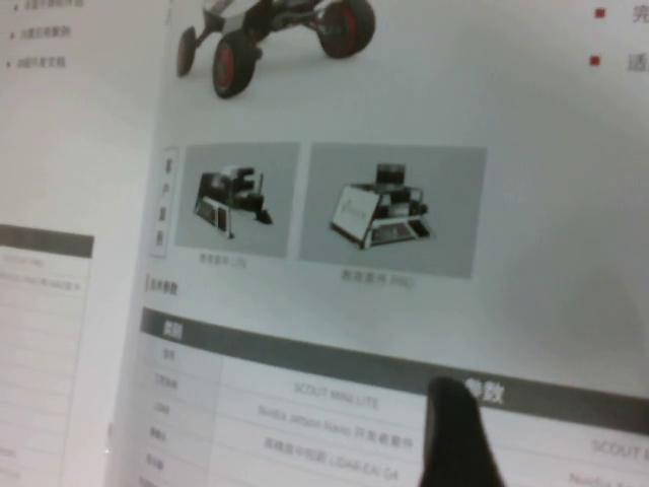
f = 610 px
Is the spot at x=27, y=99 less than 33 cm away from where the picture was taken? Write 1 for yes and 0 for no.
1
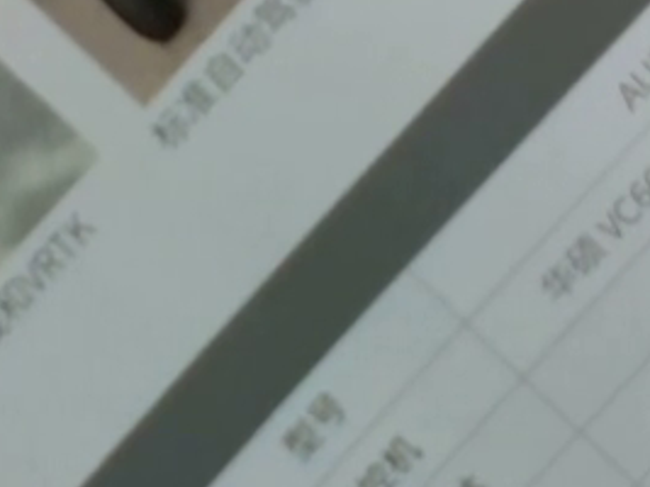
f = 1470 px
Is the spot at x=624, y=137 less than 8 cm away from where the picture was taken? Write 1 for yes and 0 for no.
0
